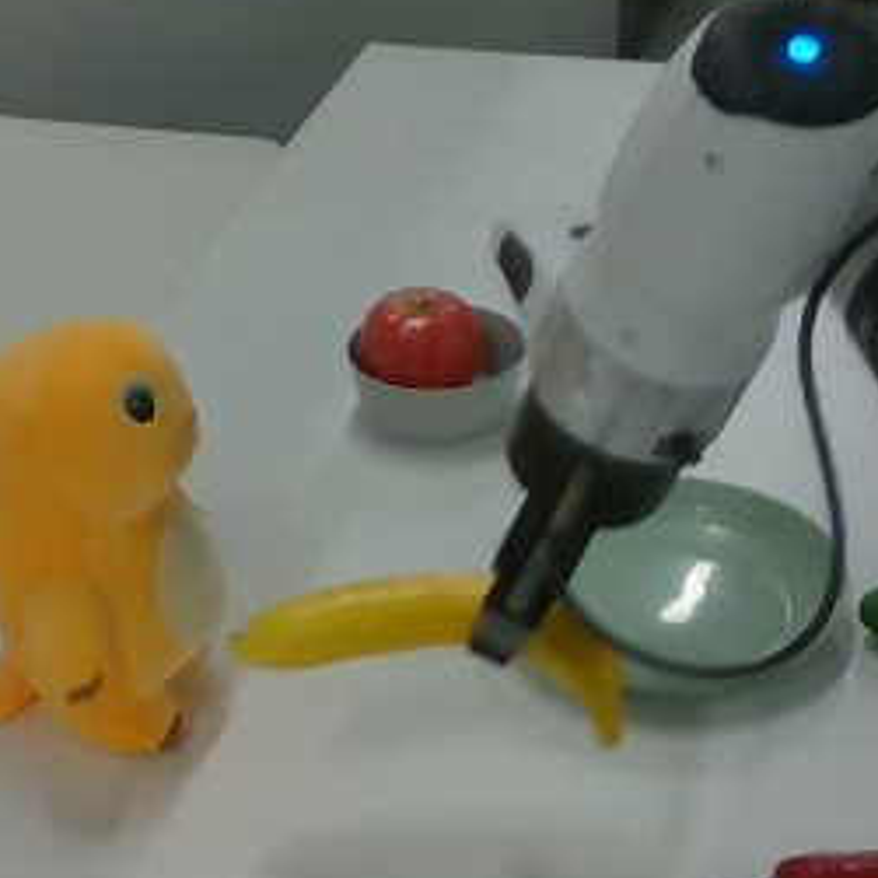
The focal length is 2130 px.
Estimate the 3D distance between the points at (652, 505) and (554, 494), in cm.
4.3
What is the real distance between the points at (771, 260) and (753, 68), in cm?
7.0
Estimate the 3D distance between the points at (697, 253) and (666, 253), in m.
0.012
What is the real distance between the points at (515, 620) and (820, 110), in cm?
27.4
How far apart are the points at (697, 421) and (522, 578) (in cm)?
11.3
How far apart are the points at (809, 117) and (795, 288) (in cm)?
7.8
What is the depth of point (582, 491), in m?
0.890
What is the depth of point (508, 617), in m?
0.926
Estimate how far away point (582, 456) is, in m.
0.883
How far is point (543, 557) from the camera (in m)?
0.922
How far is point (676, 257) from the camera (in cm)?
77.7
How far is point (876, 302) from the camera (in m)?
0.796
